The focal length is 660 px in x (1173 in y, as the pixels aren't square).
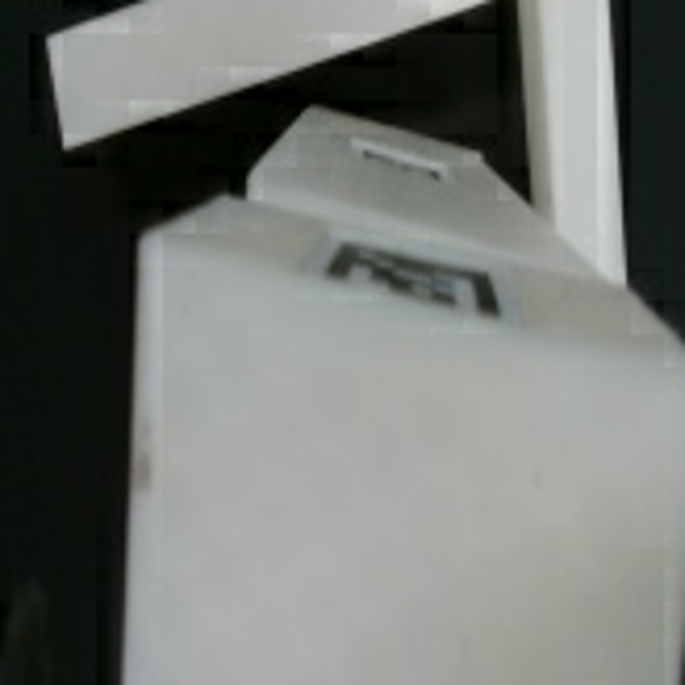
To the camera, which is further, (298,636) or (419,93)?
(419,93)

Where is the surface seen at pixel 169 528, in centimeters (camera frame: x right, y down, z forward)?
(-1.8, 1.1, 7.0)

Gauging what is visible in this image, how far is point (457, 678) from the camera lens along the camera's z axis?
0.227ft

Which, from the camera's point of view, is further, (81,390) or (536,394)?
(81,390)

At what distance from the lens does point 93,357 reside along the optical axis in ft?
0.825

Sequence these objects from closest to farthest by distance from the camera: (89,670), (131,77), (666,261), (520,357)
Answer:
(520,357), (131,77), (666,261), (89,670)

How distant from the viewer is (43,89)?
0.238m

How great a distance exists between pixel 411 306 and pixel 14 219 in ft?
0.731

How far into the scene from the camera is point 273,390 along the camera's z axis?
0.068 meters

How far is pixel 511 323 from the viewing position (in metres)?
0.066

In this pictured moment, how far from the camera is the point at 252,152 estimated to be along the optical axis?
0.236m

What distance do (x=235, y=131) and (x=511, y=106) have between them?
3.86 inches

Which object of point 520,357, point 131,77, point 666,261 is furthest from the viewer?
point 666,261

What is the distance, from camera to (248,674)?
0.235 feet

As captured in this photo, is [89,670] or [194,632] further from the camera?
[89,670]

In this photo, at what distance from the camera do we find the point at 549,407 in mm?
64

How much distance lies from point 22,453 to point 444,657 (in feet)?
0.761

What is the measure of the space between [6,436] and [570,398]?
0.247m

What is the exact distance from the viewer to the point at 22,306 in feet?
0.820

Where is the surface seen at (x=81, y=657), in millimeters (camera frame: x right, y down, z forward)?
(-105, 71, 268)

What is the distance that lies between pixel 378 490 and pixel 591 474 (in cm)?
2.1

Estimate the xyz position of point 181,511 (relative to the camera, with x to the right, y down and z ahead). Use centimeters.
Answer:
(-1.7, 1.0, 7.0)

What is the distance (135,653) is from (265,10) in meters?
0.149
